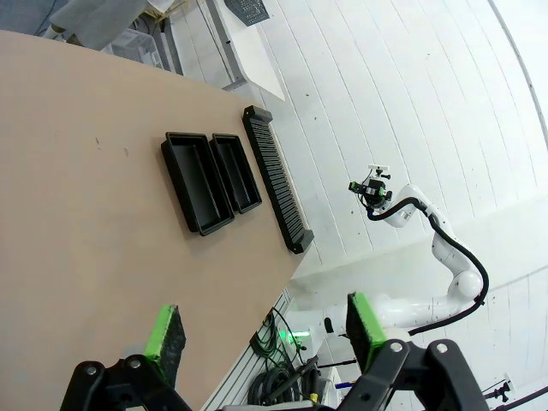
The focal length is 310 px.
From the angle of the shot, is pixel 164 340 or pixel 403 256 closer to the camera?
pixel 164 340

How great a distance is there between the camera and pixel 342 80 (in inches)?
75.19

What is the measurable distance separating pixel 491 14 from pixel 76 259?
2.609 meters

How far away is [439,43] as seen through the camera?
166.8cm

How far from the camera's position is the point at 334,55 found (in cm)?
189.2

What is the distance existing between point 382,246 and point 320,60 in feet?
4.384

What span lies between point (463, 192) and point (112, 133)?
2043 millimetres

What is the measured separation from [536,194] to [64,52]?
2.522 metres

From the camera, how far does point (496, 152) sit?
1.681 m

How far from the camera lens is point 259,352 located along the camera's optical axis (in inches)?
34.22

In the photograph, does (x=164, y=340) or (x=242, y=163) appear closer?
(x=164, y=340)

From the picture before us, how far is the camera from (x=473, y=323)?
1912mm

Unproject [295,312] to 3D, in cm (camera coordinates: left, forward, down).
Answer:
(-8.4, 109.2, 37.8)

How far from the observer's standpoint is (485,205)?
1.756m

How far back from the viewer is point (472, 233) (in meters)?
1.789

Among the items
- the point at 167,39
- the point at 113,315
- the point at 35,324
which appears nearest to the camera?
the point at 35,324

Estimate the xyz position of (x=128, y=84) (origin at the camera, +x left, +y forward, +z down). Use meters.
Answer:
(0.250, 0.468, -0.217)

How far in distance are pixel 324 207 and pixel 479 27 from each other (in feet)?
5.753

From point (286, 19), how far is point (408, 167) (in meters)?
1.339

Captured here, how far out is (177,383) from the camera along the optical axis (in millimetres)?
378

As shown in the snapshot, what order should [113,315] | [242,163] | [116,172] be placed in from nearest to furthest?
[113,315]
[116,172]
[242,163]

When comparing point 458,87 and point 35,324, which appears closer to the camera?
point 35,324

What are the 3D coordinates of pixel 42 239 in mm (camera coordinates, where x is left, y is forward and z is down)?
(246, 266, 32)
